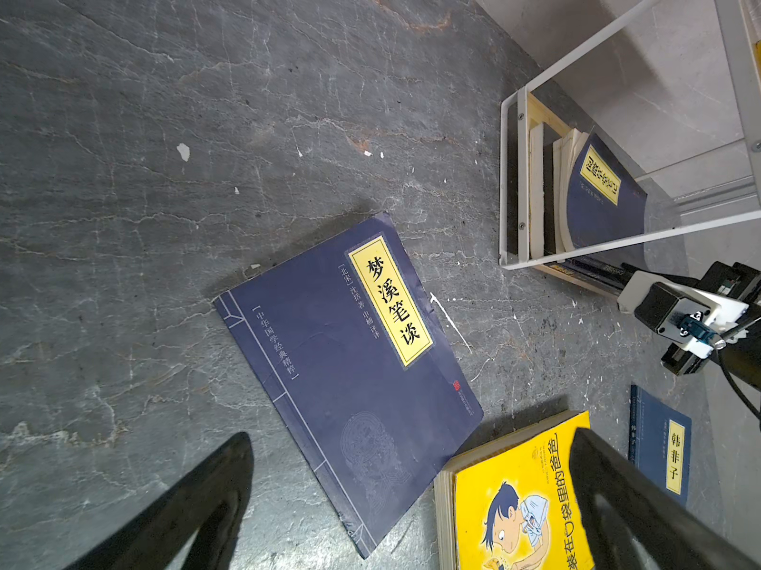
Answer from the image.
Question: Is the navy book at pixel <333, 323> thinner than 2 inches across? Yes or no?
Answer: No

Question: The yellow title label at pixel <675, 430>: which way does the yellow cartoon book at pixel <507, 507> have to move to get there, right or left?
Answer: Right

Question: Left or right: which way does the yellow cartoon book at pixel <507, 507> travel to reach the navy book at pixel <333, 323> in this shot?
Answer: Left

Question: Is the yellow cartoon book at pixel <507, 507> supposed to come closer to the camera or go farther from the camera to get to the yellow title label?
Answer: Farther

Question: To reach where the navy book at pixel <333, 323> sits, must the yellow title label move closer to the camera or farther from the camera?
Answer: Closer

